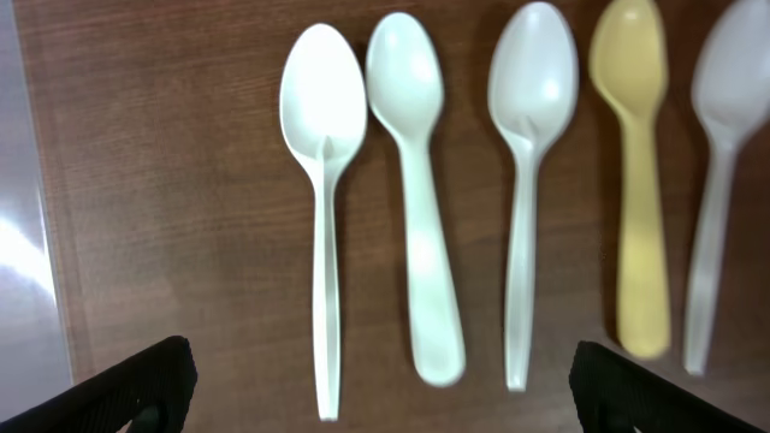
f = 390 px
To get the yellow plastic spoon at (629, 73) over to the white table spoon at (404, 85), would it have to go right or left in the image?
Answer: Left
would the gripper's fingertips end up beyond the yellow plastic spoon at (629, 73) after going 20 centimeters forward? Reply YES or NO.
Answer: YES
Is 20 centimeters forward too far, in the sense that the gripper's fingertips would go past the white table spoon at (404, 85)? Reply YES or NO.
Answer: YES
